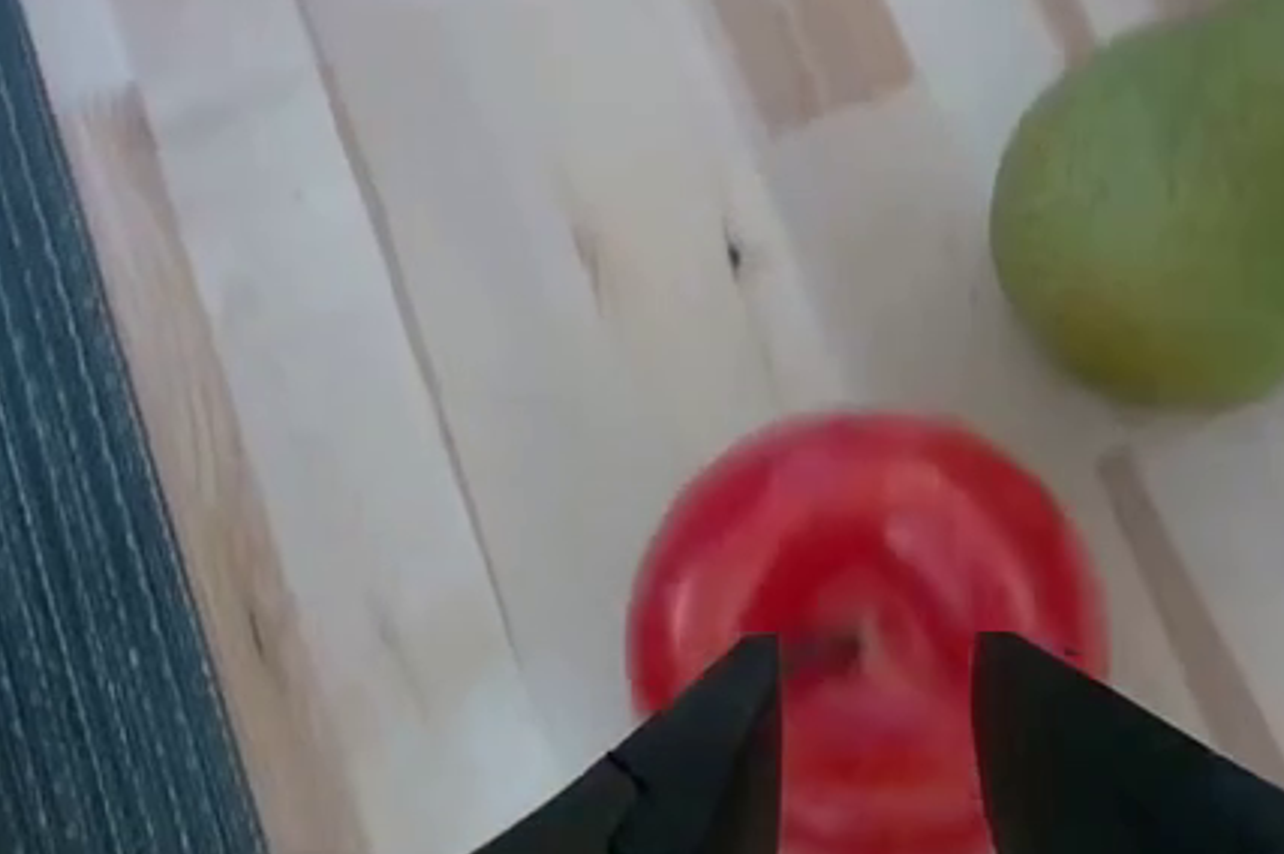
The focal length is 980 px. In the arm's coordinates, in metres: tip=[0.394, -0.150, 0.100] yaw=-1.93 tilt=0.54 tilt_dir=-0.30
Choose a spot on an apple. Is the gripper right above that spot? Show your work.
Apple: pixel (864, 635)
Going straight down, the gripper lands at: (862, 684)
Error right in the picture ≈ 0.001 m
Error up in the picture ≈ 0.007 m
Picture right, in the arm's axes = (cos(yaw), sin(yaw)) = (cos(-1.93), sin(-1.93)) = (-0.352, -0.936)
Picture up, in the arm's axes = (-sin(yaw), cos(yaw)) = (0.936, -0.352)
Move = error right × picture right + error up × picture up = 0.001 × (-0.352, -0.936) + 0.007 × (0.936, -0.352) = (0.006, -0.003) m
New position = tip + move = (0.394, -0.150) + (0.006, -0.003) = (0.400, -0.153) m
Distance to move = √(0.006² + (-0.003)²) = 0.007 m
Lined up (within 0.02 m)? 0.007 < 0.02, so yes
